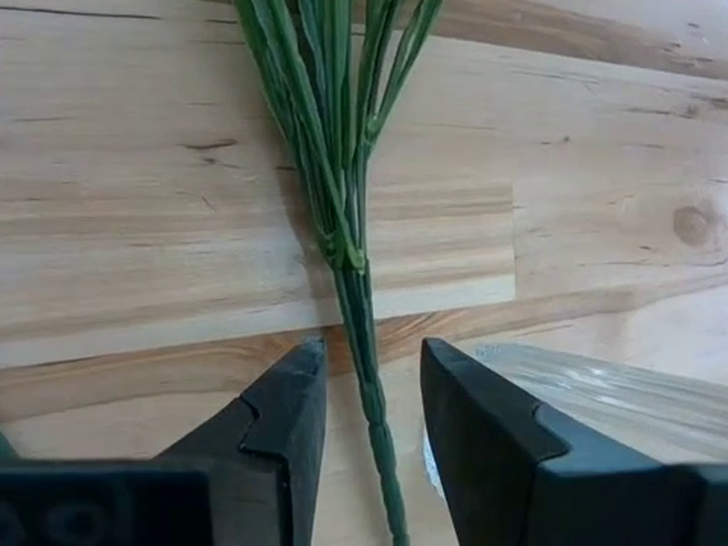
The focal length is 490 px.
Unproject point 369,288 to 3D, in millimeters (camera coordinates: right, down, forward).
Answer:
(1, 5, 146)

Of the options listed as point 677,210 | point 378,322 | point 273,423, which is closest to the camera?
point 273,423

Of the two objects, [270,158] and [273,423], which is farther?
[270,158]

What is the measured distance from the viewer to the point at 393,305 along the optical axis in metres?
0.164

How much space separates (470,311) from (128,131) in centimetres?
12.7

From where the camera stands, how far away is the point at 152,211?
0.123 meters

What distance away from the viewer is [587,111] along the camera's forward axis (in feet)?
0.686

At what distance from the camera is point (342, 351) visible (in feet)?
0.507

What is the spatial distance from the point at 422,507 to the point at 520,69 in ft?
0.543

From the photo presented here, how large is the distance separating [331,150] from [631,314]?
0.177 m

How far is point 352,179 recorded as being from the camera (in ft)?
0.457

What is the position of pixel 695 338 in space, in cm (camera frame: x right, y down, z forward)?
(17.5, 3.5, 26.8)

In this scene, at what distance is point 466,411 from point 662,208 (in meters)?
0.213

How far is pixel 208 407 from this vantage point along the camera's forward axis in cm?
13.4

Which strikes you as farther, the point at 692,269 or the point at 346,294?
the point at 692,269

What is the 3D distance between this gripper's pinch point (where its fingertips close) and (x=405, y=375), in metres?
0.062

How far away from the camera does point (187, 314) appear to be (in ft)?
0.424

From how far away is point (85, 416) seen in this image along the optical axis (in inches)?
4.64

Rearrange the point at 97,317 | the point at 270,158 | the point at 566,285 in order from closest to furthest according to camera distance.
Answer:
the point at 97,317 → the point at 270,158 → the point at 566,285

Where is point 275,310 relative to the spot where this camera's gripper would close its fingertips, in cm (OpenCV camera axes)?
(-2.9, -0.9, 3.3)

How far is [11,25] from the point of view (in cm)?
10.4

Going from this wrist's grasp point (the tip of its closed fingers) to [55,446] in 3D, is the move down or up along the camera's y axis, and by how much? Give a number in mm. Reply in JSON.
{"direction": "down", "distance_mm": 23}

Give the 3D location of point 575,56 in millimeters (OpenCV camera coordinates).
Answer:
(85, -87, 203)

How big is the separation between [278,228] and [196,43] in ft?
0.174

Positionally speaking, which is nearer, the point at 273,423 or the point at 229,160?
the point at 273,423

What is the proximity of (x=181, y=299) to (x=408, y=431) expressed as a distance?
9.1 cm

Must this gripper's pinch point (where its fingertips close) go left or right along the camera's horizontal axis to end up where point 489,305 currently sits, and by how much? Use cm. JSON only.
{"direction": "right", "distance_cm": 4.3}
